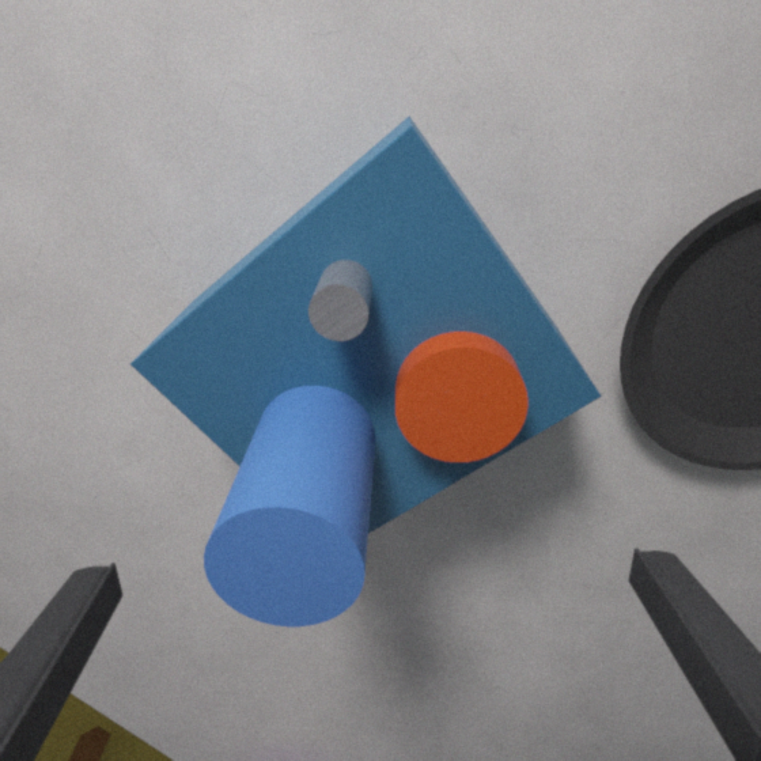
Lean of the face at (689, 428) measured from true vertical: 54°
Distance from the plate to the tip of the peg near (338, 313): 3 centimeters
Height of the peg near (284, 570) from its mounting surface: 7 centimeters
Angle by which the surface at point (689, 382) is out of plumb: 90°
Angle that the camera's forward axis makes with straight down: 27°
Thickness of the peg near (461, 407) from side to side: 5 centimeters
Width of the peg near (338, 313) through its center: 2 centimeters
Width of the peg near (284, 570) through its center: 5 centimeters
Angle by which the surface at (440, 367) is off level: 0°
